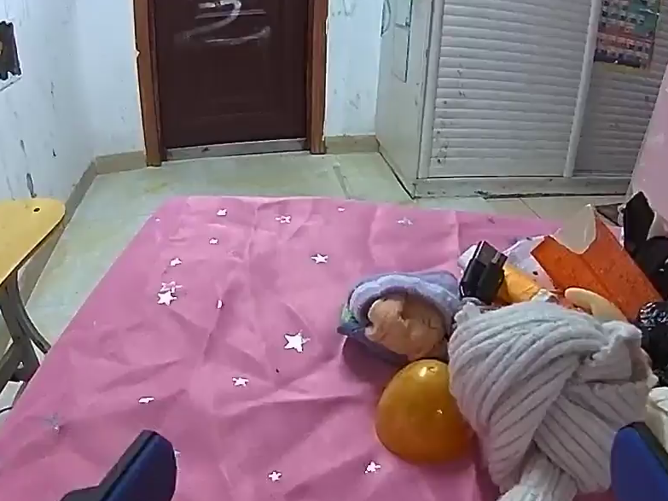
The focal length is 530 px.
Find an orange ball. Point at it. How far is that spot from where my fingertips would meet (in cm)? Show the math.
Where the fingertips would meet: pixel (388, 423), depth ~ 13.1 cm
Orange ball: pixel (425, 410), depth ~ 20.1 cm
Forward = object depth - fingertip depth = 20.1 - 13.1 = 7.0 cm
Right of the fingertips ~ 1.4 cm
Down from the fingertips ~ 1.3 cm
Total distance = sqrt(forward**2 + right**2 + down**2) = sqrt(7.0**2 + 1.4**2 + 1.3**2) = 7.3 cm
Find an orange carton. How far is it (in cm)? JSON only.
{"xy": [600, 265], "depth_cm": 24.1}
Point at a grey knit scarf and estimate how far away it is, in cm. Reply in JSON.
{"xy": [544, 414], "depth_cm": 16.5}
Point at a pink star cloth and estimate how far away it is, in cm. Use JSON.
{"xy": [258, 474], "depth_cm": 19.2}
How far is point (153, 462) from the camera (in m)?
0.099
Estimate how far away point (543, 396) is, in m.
0.163
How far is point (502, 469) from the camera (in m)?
0.175
